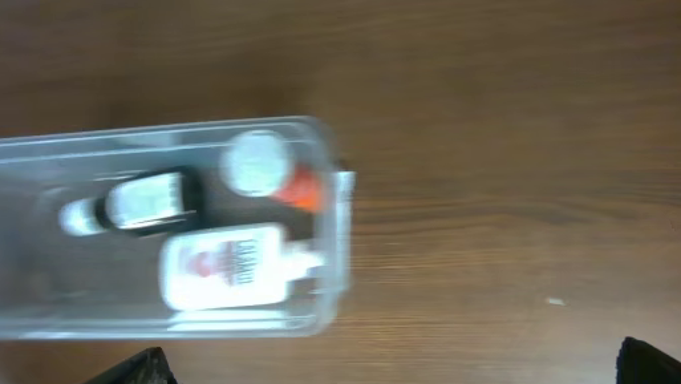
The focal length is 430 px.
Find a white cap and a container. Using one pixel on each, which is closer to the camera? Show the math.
White cap: at (256, 160), depth ≈ 22.2 cm
Container: at (51, 283), depth ≈ 39.0 cm
Depths: 22.2 < 39.0
Closer: white cap
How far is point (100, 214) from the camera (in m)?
0.352
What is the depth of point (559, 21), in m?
0.345
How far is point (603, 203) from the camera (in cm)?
32.9
